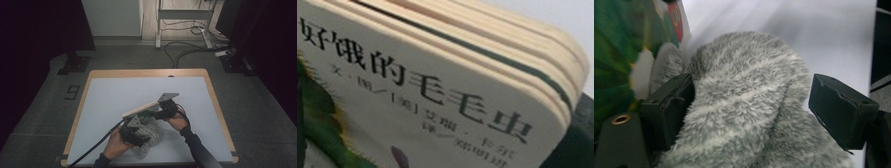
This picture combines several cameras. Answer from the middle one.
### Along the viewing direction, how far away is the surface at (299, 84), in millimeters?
82 millimeters.

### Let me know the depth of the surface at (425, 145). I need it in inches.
3.1 inches.

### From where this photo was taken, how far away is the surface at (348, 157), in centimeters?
11.3 centimeters.

